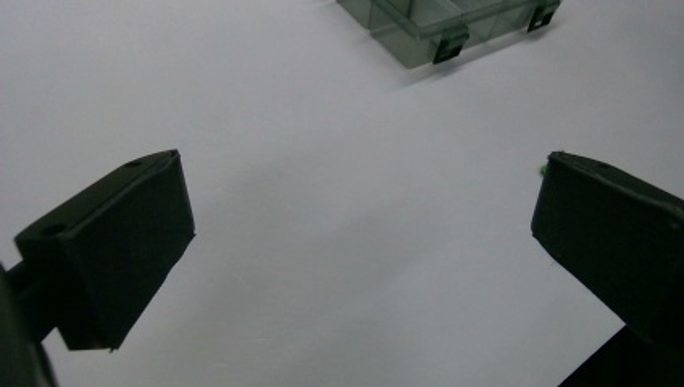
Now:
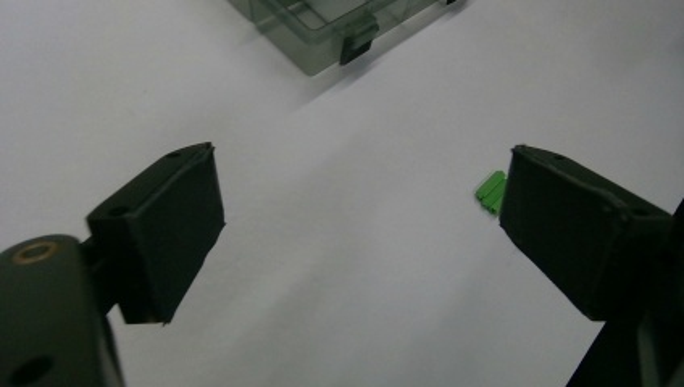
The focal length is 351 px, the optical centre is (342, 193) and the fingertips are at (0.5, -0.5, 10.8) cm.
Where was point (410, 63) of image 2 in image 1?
[491, 71]
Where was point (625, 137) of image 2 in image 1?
out of view
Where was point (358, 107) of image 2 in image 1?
[444, 95]
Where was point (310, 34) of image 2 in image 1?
[417, 31]
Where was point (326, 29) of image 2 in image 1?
[429, 29]
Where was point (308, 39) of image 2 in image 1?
[415, 34]
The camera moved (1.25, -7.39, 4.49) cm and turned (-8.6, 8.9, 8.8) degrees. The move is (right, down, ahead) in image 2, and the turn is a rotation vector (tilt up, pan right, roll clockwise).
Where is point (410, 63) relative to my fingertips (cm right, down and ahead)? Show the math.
Same point in image 1: (491, 71)
Lens distortion: small
Without the rotation = (491, 71) rotated by (8.6, -8.9, -8.8) degrees = (414, -2)
Shift in y = -2 - 63 = -65 px
Pixels from centre = -2 - 193 = -195 px
Depth = (focal length * move down - pixels from centre * move ahead) / shift = (351 * (-7.39) - (-195) * 4.49) / (-65) = (-2593.89 - (-875.55)) / (-65) = -1718.34 / (-65) = 26.4 cm
Right of the camera = (x - centre x) * depth / focal length = (410 - 342) * 26.4 / 351 = 5.1 cm
Down from the camera = (y - centre y) * depth / focal length = (63 - 193) * 26.4 / 351 = -9.8 cm
From the fingertips = (right, down, depth) - fingertips = (5.1, -9.8, 26.4) - (0.5, -0.5, 10.8) = (4.6, -9.3, 15.6) cm
Between the fingers? no
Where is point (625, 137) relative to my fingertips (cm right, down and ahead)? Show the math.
Same point in image 1: out of view, so can't triangulate
Depth by eye ~ 25.9 cm
Right of the camera ~ 21.1 cm
Down from the camera ~ -4.2 cm
From the fingertips = (right, down, depth) - fingertips = (21.1, -4.2, 25.9) - (0.5, -0.5, 10.8) = (20.6, -3.7, 15.1) cm
Between the fingers? no
